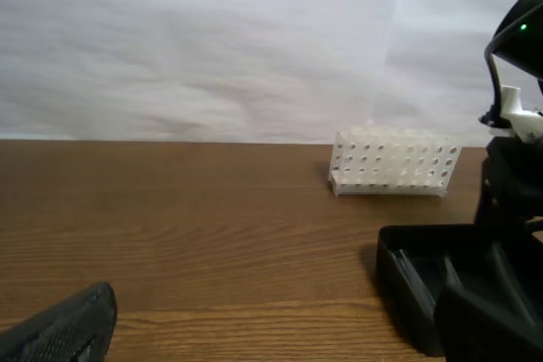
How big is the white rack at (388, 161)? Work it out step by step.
True size ≈ 19.1 cm
Opposite edges: (331, 160), (455, 162)
Size in pixels = sqrt((455 - 331)^2 + (162 - 160)^2) = 124 px
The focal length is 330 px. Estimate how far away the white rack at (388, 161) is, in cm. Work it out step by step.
Distance = focal length * true size / size in pixels = 330 * 19.1 / 124 = 50.8 cm
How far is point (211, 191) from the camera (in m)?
0.47
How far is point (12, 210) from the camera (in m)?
0.40
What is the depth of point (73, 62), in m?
0.53
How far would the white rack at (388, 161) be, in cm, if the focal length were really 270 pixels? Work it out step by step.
Distance = focal length * true size / size in pixels = 270 * 19.1 / 124 = 41.6 cm
